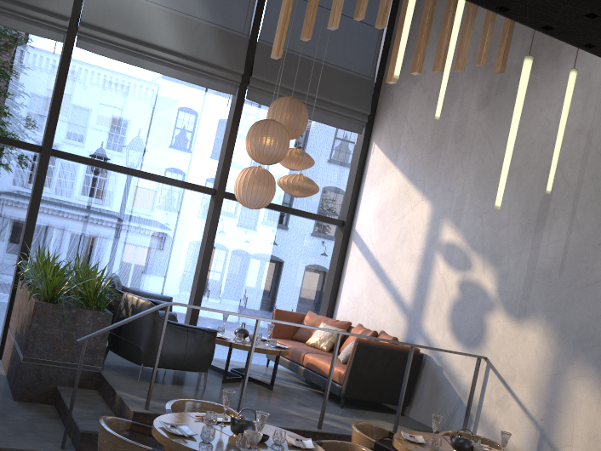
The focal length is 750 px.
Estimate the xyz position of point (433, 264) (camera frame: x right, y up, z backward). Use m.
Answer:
(1.44, -0.42, -8.17)

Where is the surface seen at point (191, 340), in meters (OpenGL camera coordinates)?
(-1.00, -1.07, -6.92)

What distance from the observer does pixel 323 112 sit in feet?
32.0

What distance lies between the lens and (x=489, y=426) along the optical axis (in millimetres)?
6842

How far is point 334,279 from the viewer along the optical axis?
9917mm

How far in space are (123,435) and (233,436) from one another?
1373mm

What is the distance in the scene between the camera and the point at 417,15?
9.64m

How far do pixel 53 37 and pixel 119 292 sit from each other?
292 cm

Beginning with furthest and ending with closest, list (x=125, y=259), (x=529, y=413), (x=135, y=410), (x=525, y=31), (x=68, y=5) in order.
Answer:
(x=125, y=259) → (x=68, y=5) → (x=525, y=31) → (x=529, y=413) → (x=135, y=410)

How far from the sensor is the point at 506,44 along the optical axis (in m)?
7.47

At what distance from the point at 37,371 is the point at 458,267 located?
421 centimetres

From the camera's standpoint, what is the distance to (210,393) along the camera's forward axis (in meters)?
6.93

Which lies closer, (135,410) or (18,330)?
(135,410)

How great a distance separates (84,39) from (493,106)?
4521 mm

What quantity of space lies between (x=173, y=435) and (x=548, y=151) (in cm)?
443

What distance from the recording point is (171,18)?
8888 millimetres

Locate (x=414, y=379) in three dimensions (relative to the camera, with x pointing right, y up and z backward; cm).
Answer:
(120, -161, -786)

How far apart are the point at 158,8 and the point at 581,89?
4793 mm

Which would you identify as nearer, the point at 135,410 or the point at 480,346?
the point at 135,410

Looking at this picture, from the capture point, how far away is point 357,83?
9945 mm

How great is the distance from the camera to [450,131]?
27.7 ft

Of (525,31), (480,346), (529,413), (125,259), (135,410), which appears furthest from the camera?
(125,259)
